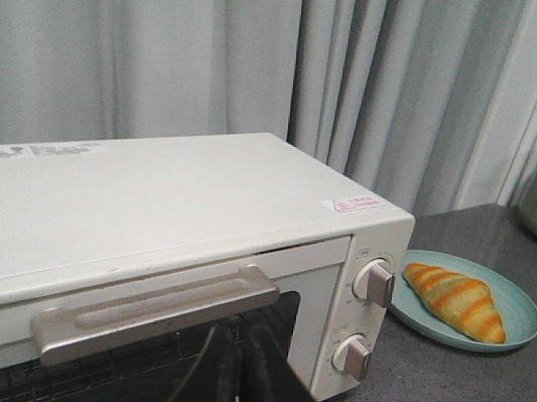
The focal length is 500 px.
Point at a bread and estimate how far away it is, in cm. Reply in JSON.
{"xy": [459, 299], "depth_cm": 58.0}
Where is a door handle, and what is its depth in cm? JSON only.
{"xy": [68, 335], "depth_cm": 23.2}
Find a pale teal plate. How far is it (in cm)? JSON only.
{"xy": [520, 314], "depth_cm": 61.0}
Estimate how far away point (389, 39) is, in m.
0.66
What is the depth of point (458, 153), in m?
0.87
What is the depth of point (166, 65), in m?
0.53
